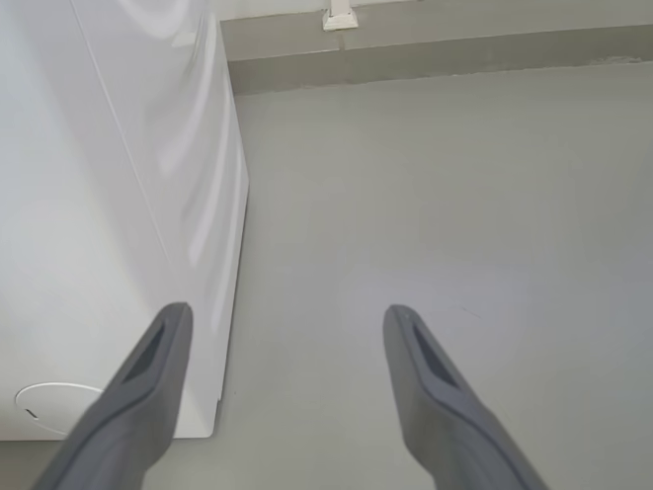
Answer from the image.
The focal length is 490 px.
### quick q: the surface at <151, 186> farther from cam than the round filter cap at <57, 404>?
No

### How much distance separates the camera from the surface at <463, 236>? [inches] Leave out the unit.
27.0

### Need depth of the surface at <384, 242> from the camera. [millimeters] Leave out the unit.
684

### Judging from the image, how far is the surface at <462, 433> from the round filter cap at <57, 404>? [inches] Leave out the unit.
16.6

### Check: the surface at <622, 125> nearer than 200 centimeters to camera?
Yes

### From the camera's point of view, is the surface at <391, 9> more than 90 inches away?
No

